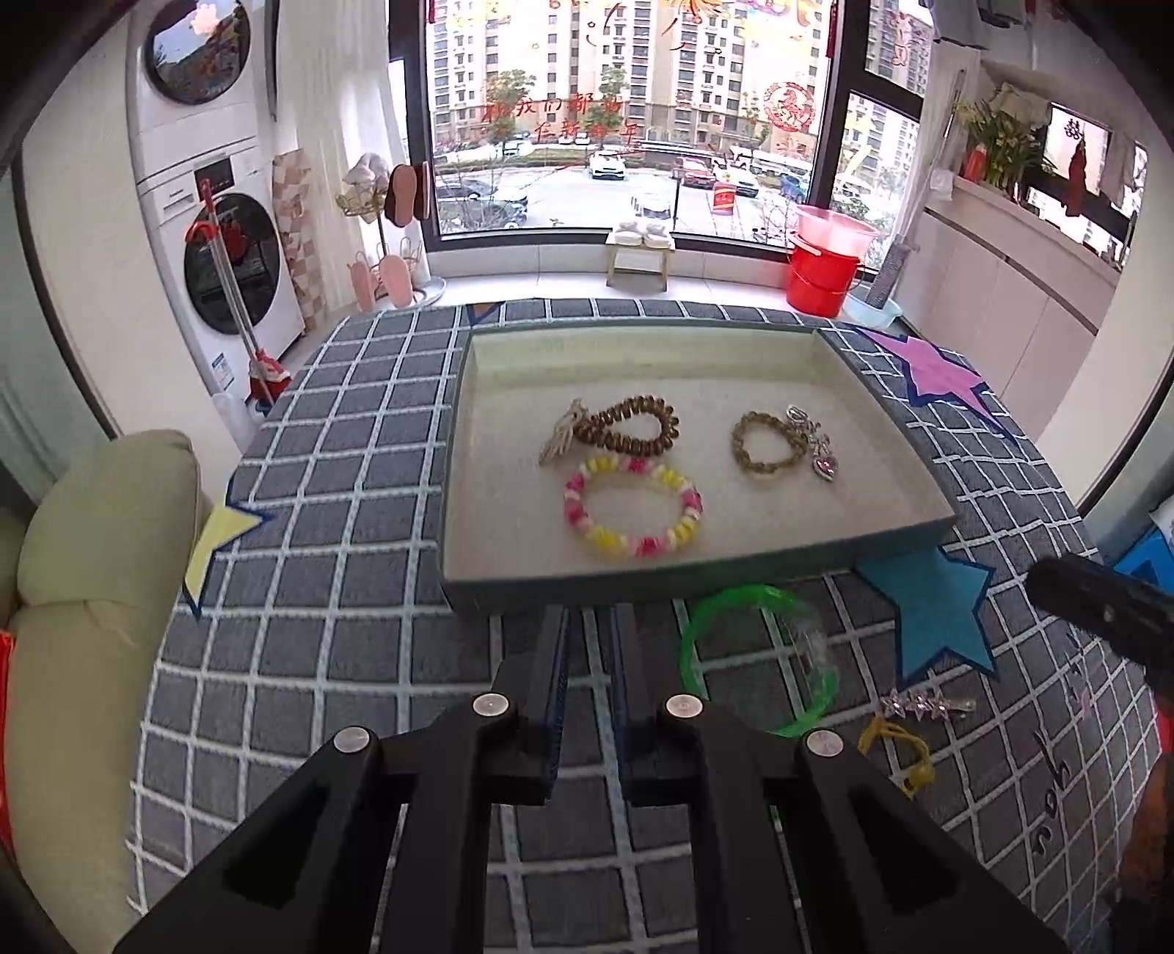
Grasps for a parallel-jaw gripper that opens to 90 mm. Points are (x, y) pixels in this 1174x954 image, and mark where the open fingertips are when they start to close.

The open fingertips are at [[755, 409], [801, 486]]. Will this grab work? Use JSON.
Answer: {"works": true}

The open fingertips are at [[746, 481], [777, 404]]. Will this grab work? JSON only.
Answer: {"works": true}

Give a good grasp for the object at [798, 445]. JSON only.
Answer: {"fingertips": [[754, 409], [790, 497]]}

